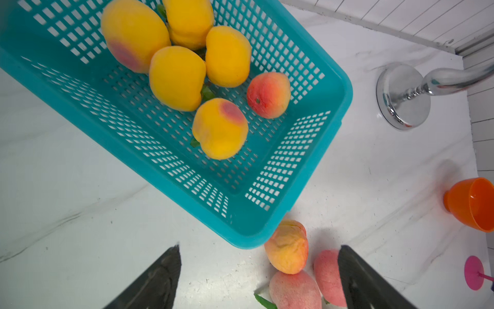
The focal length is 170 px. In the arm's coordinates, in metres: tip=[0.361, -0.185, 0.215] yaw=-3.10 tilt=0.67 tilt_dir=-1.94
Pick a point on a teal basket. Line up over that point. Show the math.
Teal basket: at (240, 192)
Going straight down, the gripper lands at: (226, 216)
Offset right in the picture ≈ 0.035 m
Offset up in the picture ≈ 0.020 m
Picture right, in the arm's axes = (cos(yaw), sin(yaw)) = (cos(-3.10), sin(-3.10)) = (-0.999, -0.042)
Picture up, in the arm's axes = (-sin(yaw), cos(yaw)) = (0.042, -0.999)
Move = offset right * picture right + offset up * picture up = 0.035 * (-0.999, -0.042) + 0.020 * (0.042, -0.999) = (-0.034, -0.021) m
New position = tip + move = (0.361, -0.185) + (-0.034, -0.021) = (0.327, -0.206) m
Distance to move = sqrt((-0.034)^2 + (-0.021)^2) = 0.040 m
Lined up already (within 0.02 m)? 0.040 >= 0.02, so no
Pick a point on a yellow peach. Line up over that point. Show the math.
Yellow peach: at (220, 127)
Going straight down, the gripper lands at: (226, 216)
Offset right in the picture ≈ -0.008 m
Offset up in the picture ≈ 0.101 m
Picture right, in the arm's axes = (cos(yaw), sin(yaw)) = (cos(-3.10), sin(-3.10)) = (-0.999, -0.042)
Picture up, in the arm's axes = (-sin(yaw), cos(yaw)) = (0.042, -0.999)
Move = offset right * picture right + offset up * picture up = -0.008 * (-0.999, -0.042) + 0.101 * (0.042, -0.999) = (0.012, -0.101) m
New position = tip + move = (0.361, -0.185) + (0.012, -0.101) = (0.373, -0.286) m
Distance to move = sqrt(0.012^2 + (-0.101)^2) = 0.102 m
Lined up already (within 0.02 m)? 0.102 >= 0.02, so no
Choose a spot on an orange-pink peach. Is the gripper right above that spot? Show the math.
Orange-pink peach: at (268, 90)
Going straight down, the gripper lands at: (226, 216)
Offset right in the picture ≈ 0.059 m
Offset up in the picture ≈ 0.158 m
Picture right, in the arm's axes = (cos(yaw), sin(yaw)) = (cos(-3.10), sin(-3.10)) = (-0.999, -0.042)
Picture up, in the arm's axes = (-sin(yaw), cos(yaw)) = (0.042, -0.999)
Move = offset right * picture right + offset up * picture up = 0.059 * (-0.999, -0.042) + 0.158 * (0.042, -0.999) = (-0.052, -0.160) m
New position = tip + move = (0.361, -0.185) + (-0.052, -0.160) = (0.309, -0.345) m
Distance to move = sqrt((-0.052)^2 + (-0.160)^2) = 0.168 m
Lined up (within 0.02 m)? 0.168 >= 0.02, so no
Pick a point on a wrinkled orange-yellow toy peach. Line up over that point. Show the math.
Wrinkled orange-yellow toy peach: at (287, 246)
Going straight down, the gripper lands at: (226, 216)
Offset right in the picture ≈ 0.090 m
Offset up in the picture ≈ -0.049 m
Picture right, in the arm's axes = (cos(yaw), sin(yaw)) = (cos(-3.10), sin(-3.10)) = (-0.999, -0.042)
Picture up, in the arm's axes = (-sin(yaw), cos(yaw)) = (0.042, -0.999)
Move = offset right * picture right + offset up * picture up = 0.090 * (-0.999, -0.042) + (-0.049) * (0.042, -0.999) = (-0.092, 0.045) m
New position = tip + move = (0.361, -0.185) + (-0.092, 0.045) = (0.269, -0.140) m
Distance to move = sqrt((-0.092)^2 + 0.045^2) = 0.102 m
Lined up already (within 0.02 m)? 0.102 >= 0.02, so no
